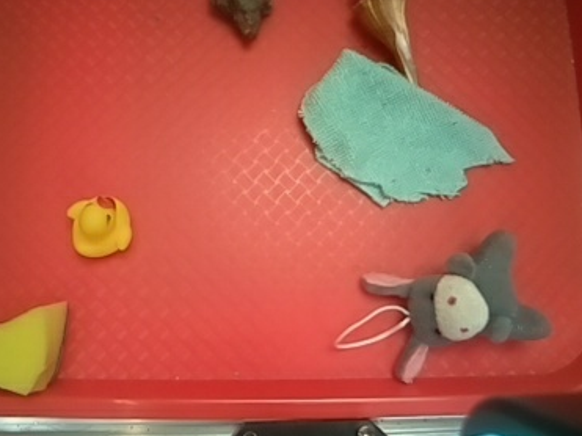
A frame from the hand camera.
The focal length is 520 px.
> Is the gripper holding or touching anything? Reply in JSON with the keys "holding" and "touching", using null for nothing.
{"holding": null, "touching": null}
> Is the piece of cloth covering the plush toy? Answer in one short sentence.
No, the cloth is lying apart from the plush toy.
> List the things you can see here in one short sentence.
There is a yellow rubber duck, a grey plush toy with a white loop, a teal cloth, a yellow-green sponge-like piece, a garlic-like dry stalk and a dark lumpy object on a red tray.
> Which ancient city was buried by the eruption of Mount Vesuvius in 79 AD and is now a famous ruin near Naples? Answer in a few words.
Pompeii
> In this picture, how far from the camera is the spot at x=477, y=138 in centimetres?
Approximately 31 centimetres.
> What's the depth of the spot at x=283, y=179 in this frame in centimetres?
Depth: 30 centimetres.
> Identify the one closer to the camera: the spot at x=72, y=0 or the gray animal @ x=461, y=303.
the gray animal @ x=461, y=303
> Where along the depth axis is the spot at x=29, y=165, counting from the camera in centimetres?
Looks like 29 centimetres.
